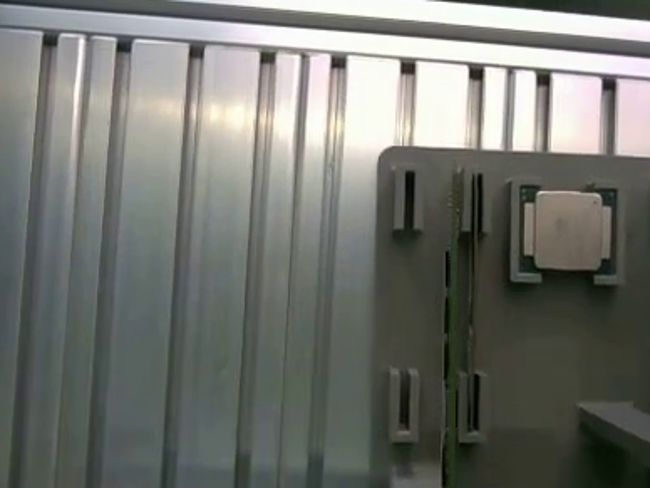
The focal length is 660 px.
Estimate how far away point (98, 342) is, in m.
0.358
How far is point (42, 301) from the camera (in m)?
0.356
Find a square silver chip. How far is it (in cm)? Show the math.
Pixel: (570, 220)
Edge pixels: (571, 192), (571, 270)
Size in the image = 270 - 192 = 78 px
Physical size ≈ 4.3 cm
Distance from the camera = focal length * physical size / size in the image = 660 * 4.3 / 78 = 36.4 cm
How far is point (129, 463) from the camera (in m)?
0.357
